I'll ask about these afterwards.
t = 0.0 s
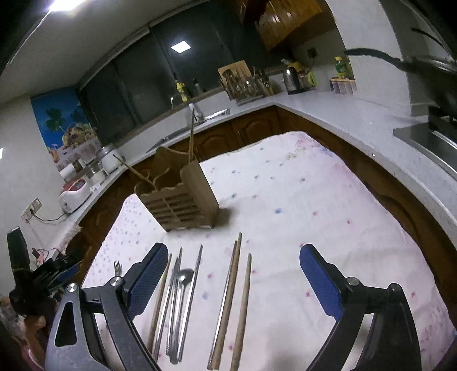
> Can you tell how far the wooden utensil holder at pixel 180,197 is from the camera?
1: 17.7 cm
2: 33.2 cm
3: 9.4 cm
2
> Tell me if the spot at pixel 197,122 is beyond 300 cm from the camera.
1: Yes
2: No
2
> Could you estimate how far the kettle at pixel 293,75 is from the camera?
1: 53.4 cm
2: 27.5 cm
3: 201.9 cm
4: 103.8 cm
4
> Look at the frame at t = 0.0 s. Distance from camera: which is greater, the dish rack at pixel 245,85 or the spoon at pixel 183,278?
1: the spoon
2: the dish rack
2
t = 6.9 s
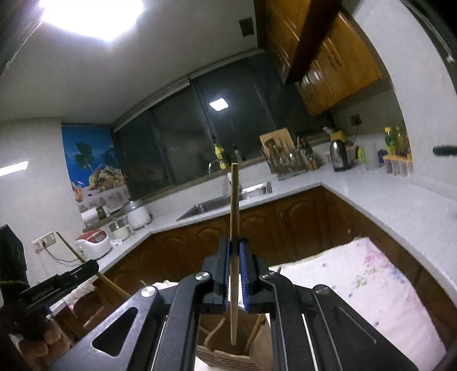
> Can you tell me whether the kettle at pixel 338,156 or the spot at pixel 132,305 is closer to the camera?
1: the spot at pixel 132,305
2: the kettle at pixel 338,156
1
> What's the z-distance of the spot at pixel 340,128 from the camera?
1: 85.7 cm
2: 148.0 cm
2
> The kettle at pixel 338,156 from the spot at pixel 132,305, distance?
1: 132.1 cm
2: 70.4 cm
1
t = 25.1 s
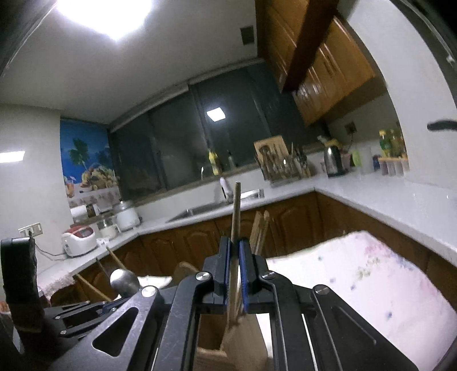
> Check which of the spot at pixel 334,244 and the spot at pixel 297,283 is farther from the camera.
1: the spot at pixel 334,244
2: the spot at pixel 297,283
1
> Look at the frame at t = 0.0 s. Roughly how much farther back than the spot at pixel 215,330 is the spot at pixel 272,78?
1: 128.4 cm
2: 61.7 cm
1
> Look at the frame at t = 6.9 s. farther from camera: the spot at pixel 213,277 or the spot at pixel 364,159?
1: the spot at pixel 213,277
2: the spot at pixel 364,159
2
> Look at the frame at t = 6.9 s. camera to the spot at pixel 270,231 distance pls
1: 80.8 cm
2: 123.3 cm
2
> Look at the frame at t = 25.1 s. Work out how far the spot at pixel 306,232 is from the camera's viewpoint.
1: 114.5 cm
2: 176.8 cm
1
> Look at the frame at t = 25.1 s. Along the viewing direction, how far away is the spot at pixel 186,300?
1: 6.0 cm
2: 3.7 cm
1
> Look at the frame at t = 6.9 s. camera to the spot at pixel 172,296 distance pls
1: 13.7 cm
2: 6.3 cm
2
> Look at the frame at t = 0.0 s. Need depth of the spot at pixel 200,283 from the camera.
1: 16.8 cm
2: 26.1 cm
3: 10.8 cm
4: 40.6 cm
2
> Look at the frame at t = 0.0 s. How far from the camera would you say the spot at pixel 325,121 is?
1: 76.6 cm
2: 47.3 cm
2
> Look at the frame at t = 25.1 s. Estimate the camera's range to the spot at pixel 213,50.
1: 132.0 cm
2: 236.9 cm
1
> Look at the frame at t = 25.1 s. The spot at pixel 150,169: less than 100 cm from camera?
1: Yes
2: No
2
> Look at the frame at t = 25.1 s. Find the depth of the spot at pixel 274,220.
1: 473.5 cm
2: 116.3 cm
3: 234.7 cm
2
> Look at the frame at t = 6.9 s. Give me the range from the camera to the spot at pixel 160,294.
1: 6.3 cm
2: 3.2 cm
1
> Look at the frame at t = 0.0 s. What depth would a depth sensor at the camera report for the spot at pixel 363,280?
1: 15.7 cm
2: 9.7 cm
1
